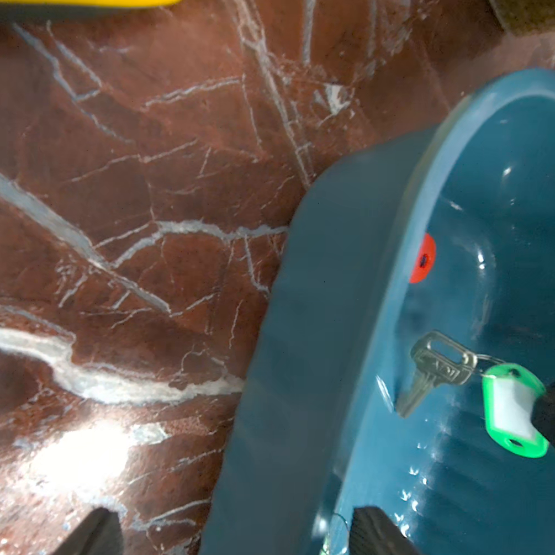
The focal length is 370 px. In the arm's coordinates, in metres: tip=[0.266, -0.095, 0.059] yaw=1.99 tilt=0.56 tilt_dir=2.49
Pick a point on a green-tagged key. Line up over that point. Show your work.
Green-tagged key: pixel (514, 389)
Where the gripper would land: (170, 438)
Offset right in the image ≈ 0.121 m
Offset up in the image ≈ 0.013 m
Image right, in the arm's axes = (cos(yaw), sin(yaw)) = (cos(1.99), sin(1.99)) = (-0.407, 0.913)
Image up, in the arm's axes = (-sin(yaw), cos(yaw)) = (-0.913, -0.407)
Move = offset right × image right + offset up × image up = 0.121 × (-0.407, 0.913) + 0.013 × (-0.913, -0.407) = (-0.061, 0.105) m
Target = tip + move = (0.266, -0.095) + (-0.061, 0.105) = (0.205, 0.010) m
Distance to move = √((-0.061)² + 0.105²) = 0.121 m
Lined up to begin with (within 0.02 m)? 0.121 ≥ 0.02, so no
